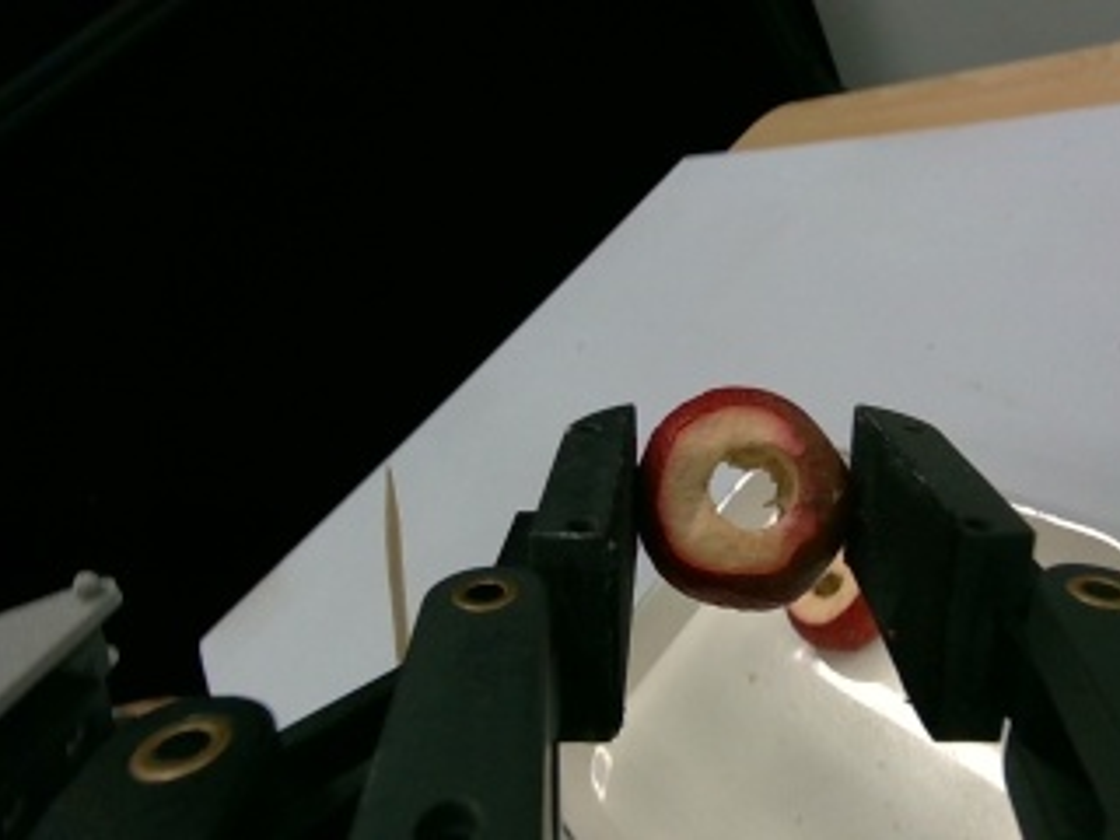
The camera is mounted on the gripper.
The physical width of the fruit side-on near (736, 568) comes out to 2.5 centimetres.
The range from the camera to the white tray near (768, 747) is 22.3 centimetres.
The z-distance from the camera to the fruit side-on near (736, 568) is 9.2 centimetres.
